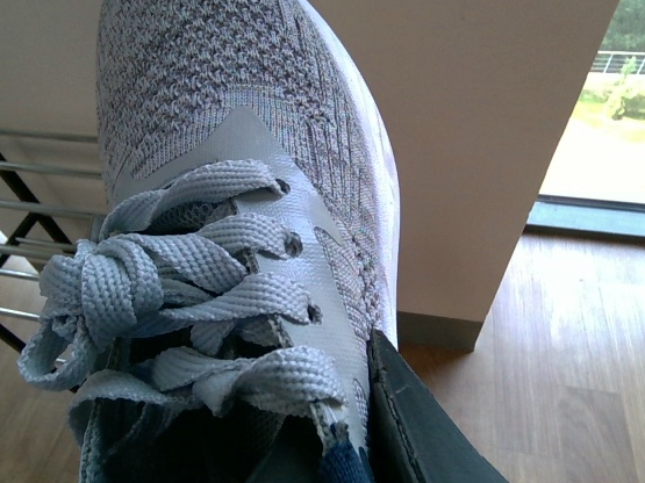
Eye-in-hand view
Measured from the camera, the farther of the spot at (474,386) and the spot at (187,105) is the spot at (474,386).
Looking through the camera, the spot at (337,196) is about 10.8 cm away.
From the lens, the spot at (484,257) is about 57.9 cm away.
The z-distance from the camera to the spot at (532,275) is 95.7 cm.
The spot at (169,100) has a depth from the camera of 11.8 cm.
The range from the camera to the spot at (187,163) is 10.7 cm.
